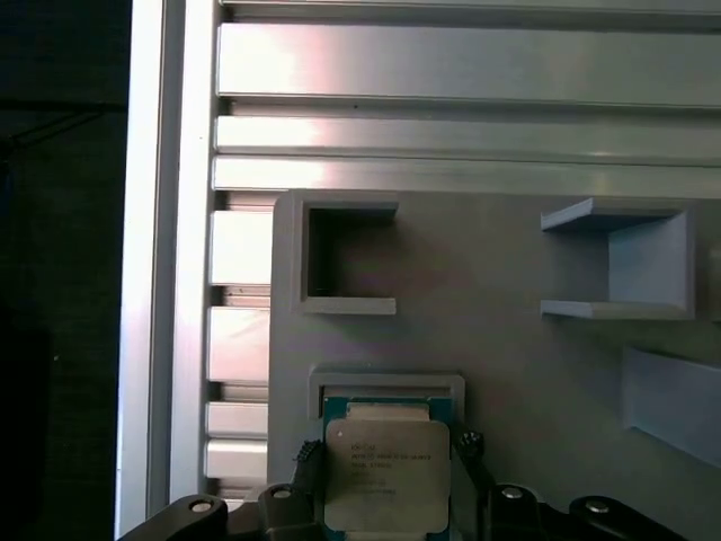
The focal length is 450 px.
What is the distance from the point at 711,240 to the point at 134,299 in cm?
23.7

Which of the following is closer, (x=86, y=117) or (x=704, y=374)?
(x=704, y=374)

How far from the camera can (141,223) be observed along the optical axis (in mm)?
186

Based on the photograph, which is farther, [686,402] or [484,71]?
[484,71]

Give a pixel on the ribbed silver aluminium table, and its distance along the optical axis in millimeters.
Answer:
[451, 68], 186 millimeters

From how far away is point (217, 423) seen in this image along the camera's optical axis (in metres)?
0.186

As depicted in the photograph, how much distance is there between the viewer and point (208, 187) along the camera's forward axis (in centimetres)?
18.7

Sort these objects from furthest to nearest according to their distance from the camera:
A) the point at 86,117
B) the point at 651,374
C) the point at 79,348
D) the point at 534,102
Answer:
the point at 79,348, the point at 86,117, the point at 534,102, the point at 651,374

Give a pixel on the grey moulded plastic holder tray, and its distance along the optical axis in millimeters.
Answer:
(507, 339), 177 millimeters

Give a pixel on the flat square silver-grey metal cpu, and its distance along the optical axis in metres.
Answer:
(385,479), 0.151 metres

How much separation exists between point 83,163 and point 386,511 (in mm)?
1158

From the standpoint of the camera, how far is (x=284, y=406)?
0.581 ft

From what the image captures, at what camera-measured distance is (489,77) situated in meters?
0.186

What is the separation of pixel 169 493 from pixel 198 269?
0.315 feet

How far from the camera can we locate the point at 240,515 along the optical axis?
10.6 cm

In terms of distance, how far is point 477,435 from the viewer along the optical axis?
15.5cm

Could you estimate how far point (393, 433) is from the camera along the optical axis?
151 millimetres

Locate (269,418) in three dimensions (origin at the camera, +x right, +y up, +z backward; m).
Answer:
(-0.036, -0.057, -0.177)

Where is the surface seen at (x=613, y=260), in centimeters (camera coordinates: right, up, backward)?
(10.0, 0.6, -17.4)

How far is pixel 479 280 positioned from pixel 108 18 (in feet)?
4.092
